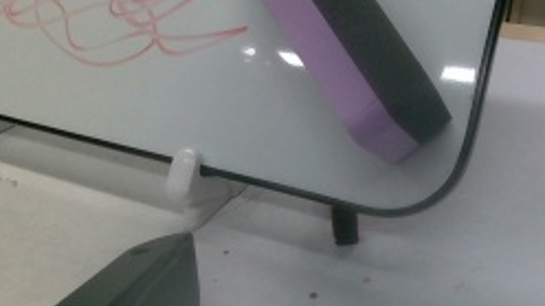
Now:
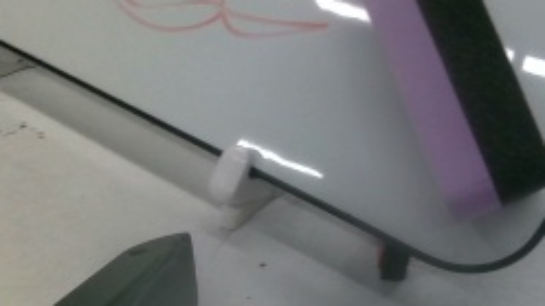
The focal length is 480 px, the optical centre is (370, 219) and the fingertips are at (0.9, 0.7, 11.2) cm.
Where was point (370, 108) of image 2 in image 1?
[292, 91]
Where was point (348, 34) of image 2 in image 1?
[263, 32]
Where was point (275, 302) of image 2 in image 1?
[240, 280]
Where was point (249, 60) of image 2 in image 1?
[185, 74]
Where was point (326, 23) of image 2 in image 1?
[245, 26]
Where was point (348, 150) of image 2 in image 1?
[280, 132]
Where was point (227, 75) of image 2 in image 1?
[168, 91]
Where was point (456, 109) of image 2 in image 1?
[351, 65]
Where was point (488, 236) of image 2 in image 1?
[416, 178]
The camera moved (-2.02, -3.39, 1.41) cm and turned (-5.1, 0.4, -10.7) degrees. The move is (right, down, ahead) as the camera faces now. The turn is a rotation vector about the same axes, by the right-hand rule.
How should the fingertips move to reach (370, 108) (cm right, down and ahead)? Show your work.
Same point in image 1: (292, 91)
Lens distortion: small
Without the rotation = (292, 91) rotated by (5.1, -0.4, 10.7) degrees = (316, 31)
Disparity in y = 31 − 108 = -77 px
Pixels from centre = 31 − 219 = -188 px
Depth = (focal length × move down − pixels from centre × move ahead) / disparity = (480 × (-3.39) − (-188) × 1.41) / (-77) = (-1627.2 − (-265.08)) / (-77) = -1362.12 / (-77) = 17.7 cm
Right of the camera = (x − centre x) × depth / focal length = (370 − 370) × 17.7 / 480 = 0.0 cm
Down from the camera = (y − centre y) × depth / focal length = (108 − 219) × 17.7 / 480 = -4.1 cm
From the fingertips = (right, down, depth) − fingertips = (0.0, -4.1, 17.7) − (0.9, 0.7, 11.2) = (-0.9, -4.8, 6.5) cm
Would closing now pinch that exact spot? no
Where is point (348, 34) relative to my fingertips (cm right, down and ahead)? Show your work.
Same point in image 1: (263, 32)
Lens distortion: small
Without the rotation = (263, 32) rotated by (5.1, -0.4, 10.7) degrees = (297, -37)
Disparity in y = -37 − 34 = -71 px
Pixels from centre = -37 − 219 = -256 px
Depth = (focal length × move down − pixels from centre × move ahead) / disparity = (480 × (-3.39) − (-256) × 1.41) / (-71) = (-1627.2 − (-360.96)) / (-71) = -1266.24 / (-71) = 17.8 cm
Right of the camera = (x − centre x) × depth / focal length = (348 − 370) × 17.8 / 480 = -0.8 cm
Down from the camera = (y − centre y) × depth / focal length = (34 − 219) × 17.8 / 480 = -6.9 cm
From the fingertips = (right, down, depth) − fingertips = (-0.8, -6.9, 17.8) − (0.9, 0.7, 11.2) = (-1.7, -7.6, 6.6) cm
Would closing now pinch that exact spot? no
